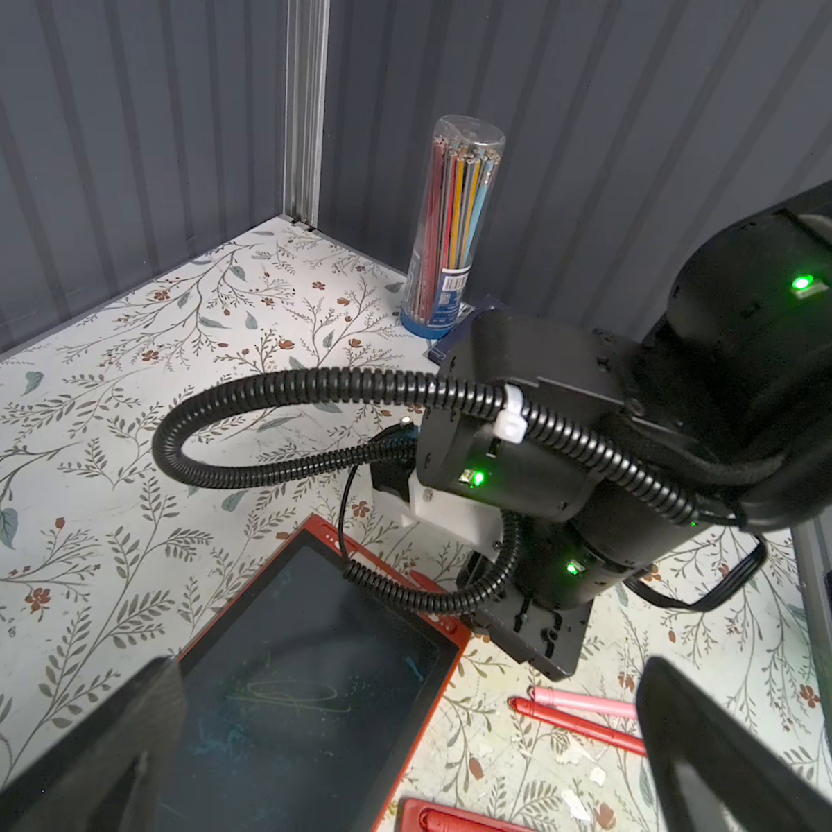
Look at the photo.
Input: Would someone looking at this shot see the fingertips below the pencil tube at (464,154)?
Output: yes
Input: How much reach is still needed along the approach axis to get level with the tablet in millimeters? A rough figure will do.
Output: 128 millimeters
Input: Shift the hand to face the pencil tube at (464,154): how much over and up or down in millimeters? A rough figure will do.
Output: right: 53 millimeters, then up: 95 millimeters
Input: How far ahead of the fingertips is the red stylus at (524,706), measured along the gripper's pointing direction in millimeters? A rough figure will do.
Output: 127 millimeters
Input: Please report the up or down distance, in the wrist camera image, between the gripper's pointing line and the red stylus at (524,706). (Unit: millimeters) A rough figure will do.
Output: down: 205 millimeters
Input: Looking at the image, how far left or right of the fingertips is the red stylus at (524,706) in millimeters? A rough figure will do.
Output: right: 77 millimeters
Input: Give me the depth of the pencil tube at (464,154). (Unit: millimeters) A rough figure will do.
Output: 424 millimeters
